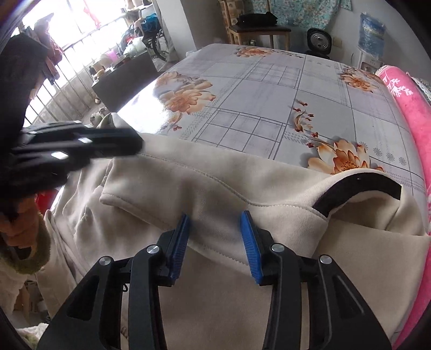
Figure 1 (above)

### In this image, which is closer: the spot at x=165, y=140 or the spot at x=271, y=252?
spot at x=271, y=252

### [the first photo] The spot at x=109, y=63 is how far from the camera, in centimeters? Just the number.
104.0

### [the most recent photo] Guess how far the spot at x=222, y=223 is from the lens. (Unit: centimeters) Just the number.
12.3

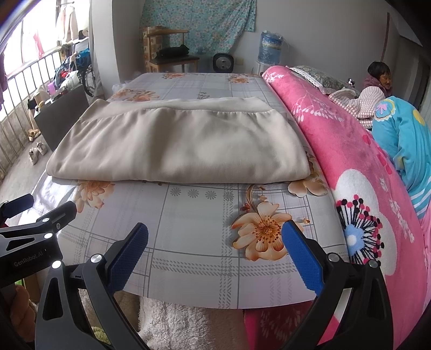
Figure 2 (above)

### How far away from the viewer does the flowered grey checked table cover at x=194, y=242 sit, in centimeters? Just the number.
18.6

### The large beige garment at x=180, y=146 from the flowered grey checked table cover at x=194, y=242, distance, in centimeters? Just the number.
14.7

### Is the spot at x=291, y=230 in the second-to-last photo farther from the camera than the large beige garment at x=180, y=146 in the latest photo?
no

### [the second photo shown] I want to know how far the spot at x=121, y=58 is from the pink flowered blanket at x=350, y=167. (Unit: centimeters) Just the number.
200.8

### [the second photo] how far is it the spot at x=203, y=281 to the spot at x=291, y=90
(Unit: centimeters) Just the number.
60.0

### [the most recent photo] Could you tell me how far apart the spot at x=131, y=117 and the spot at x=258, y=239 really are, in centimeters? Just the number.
30.2

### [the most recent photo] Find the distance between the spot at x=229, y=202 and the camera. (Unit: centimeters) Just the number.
22.5

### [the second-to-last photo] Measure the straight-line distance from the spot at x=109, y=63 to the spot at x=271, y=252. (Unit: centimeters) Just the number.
178.9

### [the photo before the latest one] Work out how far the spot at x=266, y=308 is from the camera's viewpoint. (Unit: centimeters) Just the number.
8.8

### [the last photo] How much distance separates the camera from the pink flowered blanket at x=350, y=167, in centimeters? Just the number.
23.2

